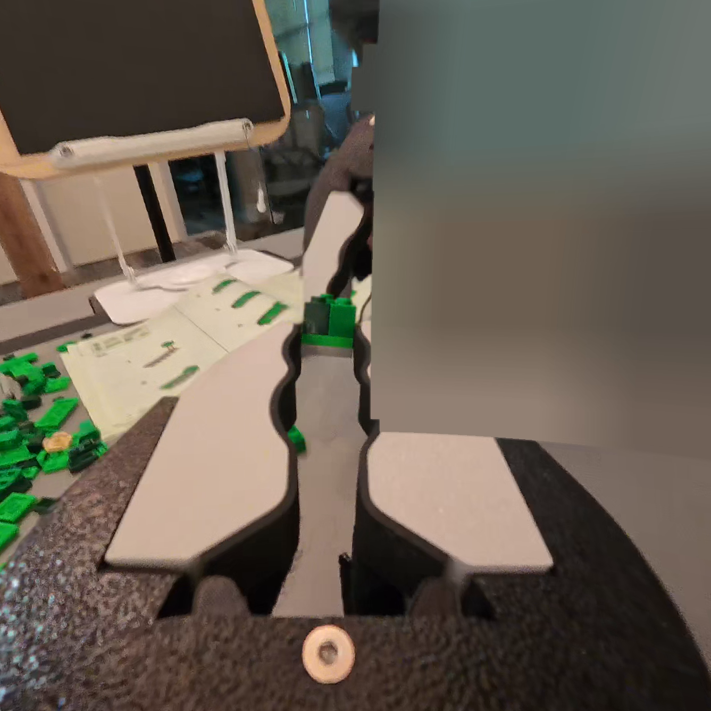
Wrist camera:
What distance is the spot at pixel 192,412 from the camera at? Say it as you would aloud.
nine centimetres
Quick one: depth of the spot at pixel 325,257? Say it as you would aloud.
twenty-five centimetres
Find which of the spot at pixel 85,408 and the spot at pixel 83,478 lies farther from the camera.
the spot at pixel 85,408
